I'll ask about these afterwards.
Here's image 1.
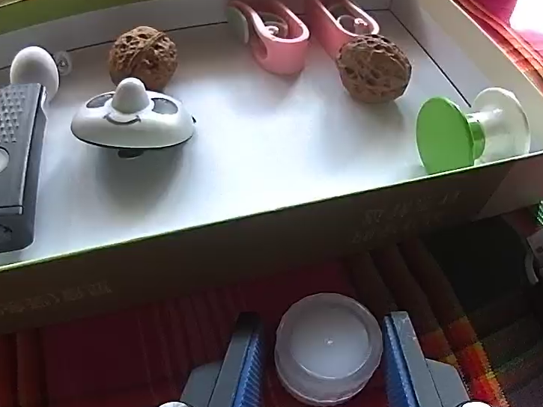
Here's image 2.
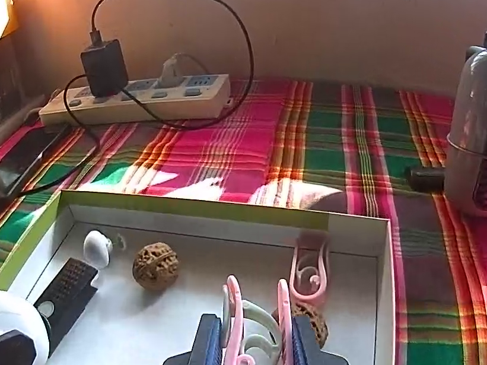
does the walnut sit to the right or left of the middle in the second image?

Left.

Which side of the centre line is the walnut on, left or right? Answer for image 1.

Right.

